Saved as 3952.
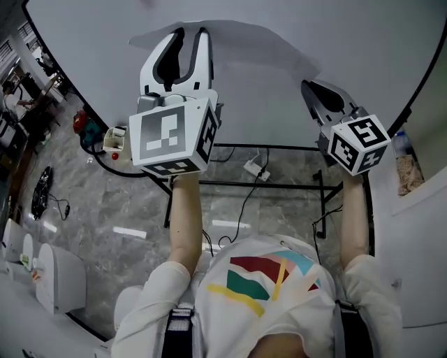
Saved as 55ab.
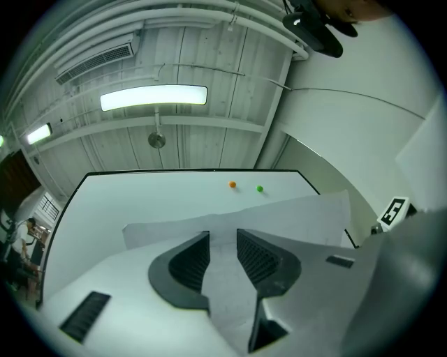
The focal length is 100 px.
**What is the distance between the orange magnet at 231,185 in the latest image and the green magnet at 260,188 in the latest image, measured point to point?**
0.12m

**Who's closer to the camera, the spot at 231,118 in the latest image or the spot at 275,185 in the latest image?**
the spot at 275,185 in the latest image

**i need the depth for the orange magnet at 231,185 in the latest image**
0.41m

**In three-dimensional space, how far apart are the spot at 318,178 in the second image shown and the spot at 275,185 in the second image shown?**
1.14m

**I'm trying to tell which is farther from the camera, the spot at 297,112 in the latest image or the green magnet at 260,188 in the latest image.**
the spot at 297,112 in the latest image

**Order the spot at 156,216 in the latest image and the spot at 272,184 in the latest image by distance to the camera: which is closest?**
the spot at 156,216 in the latest image

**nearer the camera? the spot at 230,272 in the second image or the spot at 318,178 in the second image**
the spot at 230,272 in the second image

